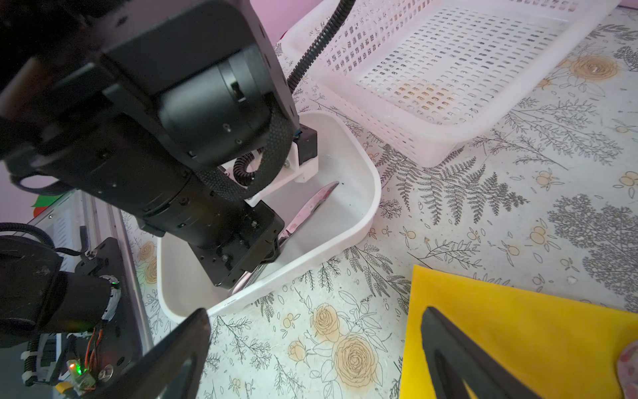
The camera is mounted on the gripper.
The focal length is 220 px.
end effector to the flat paper napkin at (517, 332) axial: 52mm
tool tip to the knife at (319, 200): 196mm
shift to point the fingers at the flat paper napkin at (517, 332): 166mm to the right, 88mm down
